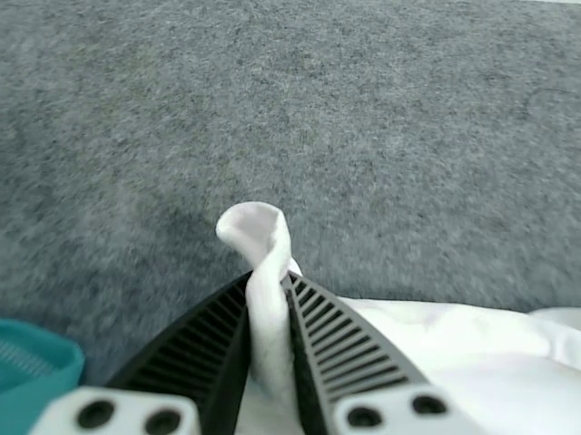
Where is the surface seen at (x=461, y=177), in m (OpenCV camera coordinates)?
(0.083, -0.020, 0.200)

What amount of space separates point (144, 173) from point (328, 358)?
0.452 ft

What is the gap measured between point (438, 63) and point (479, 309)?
142 mm

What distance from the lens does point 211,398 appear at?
8.0cm

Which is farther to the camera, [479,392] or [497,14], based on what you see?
[497,14]

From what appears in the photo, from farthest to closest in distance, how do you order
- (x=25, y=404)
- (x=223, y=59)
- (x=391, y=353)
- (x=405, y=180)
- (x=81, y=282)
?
(x=223, y=59), (x=405, y=180), (x=81, y=282), (x=25, y=404), (x=391, y=353)

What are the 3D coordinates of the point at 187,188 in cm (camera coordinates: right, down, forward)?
(-4.7, -1.4, 19.0)

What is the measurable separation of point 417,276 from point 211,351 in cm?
10.9

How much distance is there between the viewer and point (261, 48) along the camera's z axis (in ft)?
0.76

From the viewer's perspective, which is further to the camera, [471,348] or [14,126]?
[14,126]

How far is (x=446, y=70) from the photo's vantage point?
230 mm

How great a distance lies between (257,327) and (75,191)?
0.12 m

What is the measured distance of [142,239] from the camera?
0.583 ft

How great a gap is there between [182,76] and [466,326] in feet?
0.59

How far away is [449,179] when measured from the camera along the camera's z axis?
198mm

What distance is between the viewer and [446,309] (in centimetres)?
15.9

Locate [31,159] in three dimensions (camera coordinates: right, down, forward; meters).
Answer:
(-0.121, -0.028, 0.193)

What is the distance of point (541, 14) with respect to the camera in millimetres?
253

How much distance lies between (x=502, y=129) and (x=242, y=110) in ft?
0.44

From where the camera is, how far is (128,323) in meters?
0.16

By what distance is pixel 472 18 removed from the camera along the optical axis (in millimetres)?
248

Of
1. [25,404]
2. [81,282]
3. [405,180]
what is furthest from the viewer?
[405,180]

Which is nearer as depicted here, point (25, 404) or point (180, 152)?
point (25, 404)
